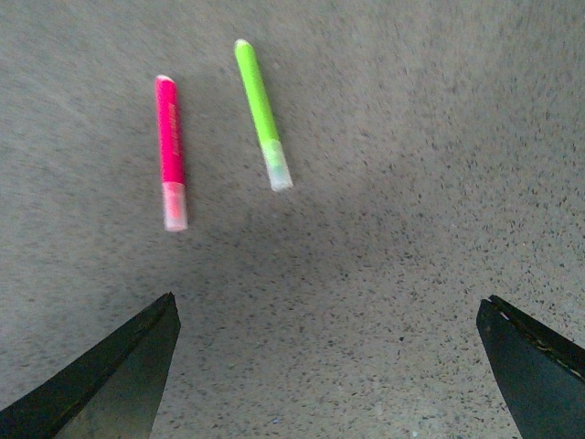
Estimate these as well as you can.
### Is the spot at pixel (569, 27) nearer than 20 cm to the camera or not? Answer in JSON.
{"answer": false}

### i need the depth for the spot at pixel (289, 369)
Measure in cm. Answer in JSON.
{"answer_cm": 24.0}

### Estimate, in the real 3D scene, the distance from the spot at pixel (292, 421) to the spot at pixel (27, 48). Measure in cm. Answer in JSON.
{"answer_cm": 42.0}

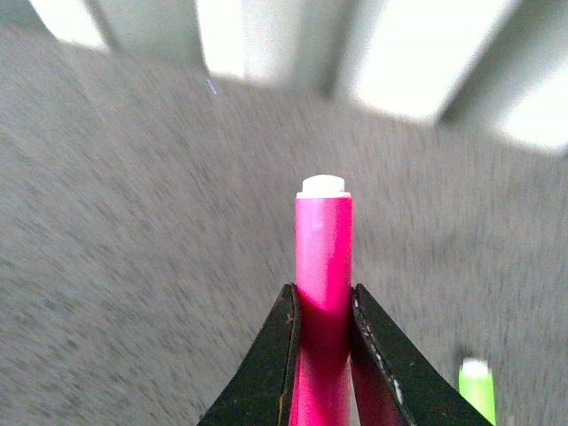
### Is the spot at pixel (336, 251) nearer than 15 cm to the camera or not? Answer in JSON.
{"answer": true}

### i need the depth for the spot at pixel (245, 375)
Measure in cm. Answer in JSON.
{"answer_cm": 6.6}

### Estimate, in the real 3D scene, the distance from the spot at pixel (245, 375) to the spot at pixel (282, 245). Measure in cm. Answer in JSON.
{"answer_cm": 12.6}

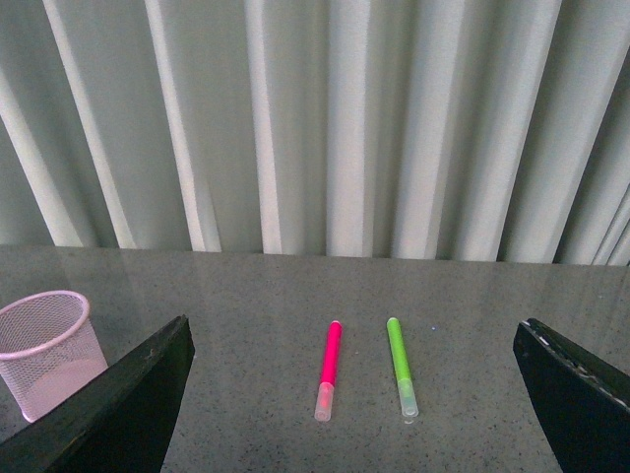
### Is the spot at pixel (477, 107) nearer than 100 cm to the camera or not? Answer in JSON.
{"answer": true}

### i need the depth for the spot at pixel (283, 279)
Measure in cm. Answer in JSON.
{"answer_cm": 59.8}

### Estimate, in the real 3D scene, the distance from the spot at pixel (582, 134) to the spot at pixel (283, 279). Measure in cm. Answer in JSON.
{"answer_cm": 45.9}

